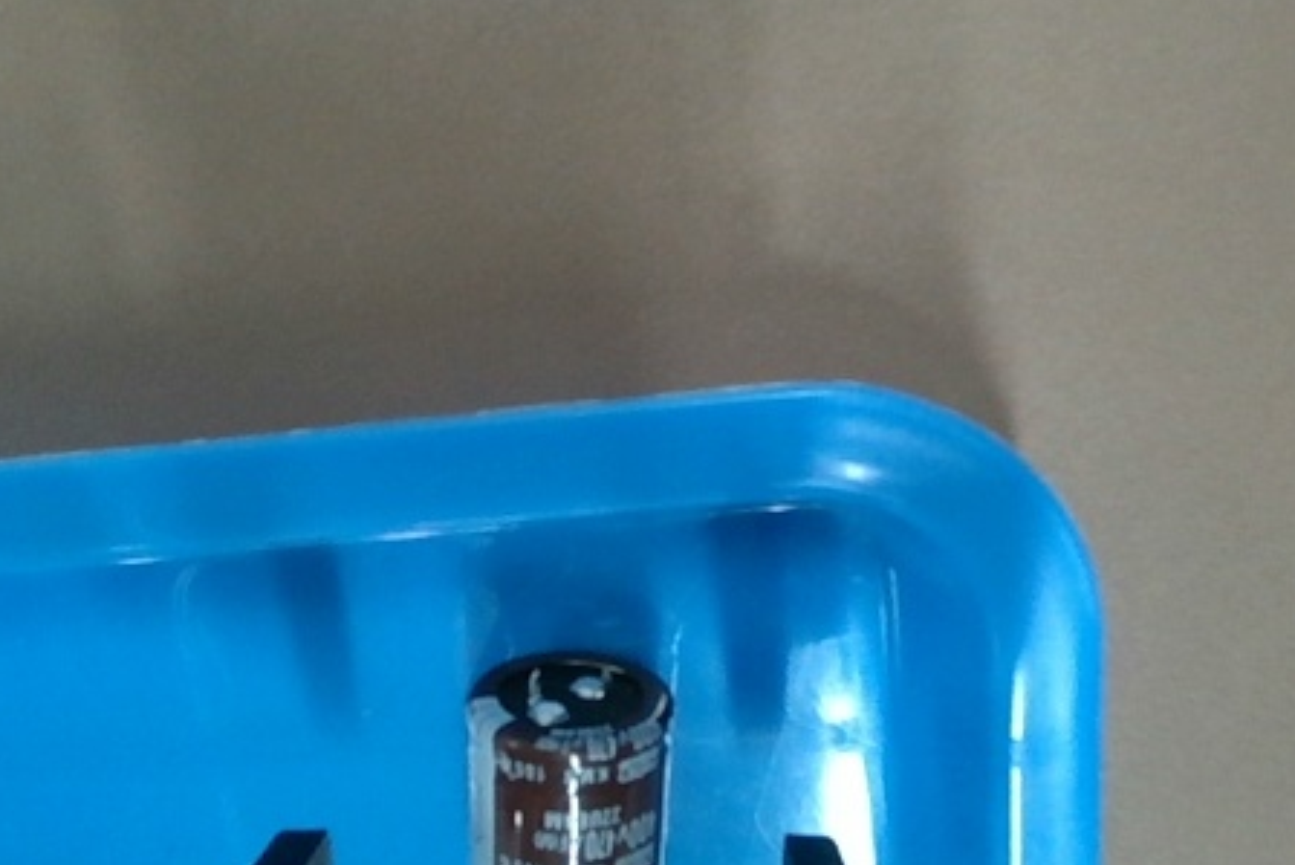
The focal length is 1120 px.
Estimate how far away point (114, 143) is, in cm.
16.3
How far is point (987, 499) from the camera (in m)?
0.13
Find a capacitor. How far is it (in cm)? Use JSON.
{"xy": [573, 828], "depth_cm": 15.6}
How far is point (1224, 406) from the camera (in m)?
0.16
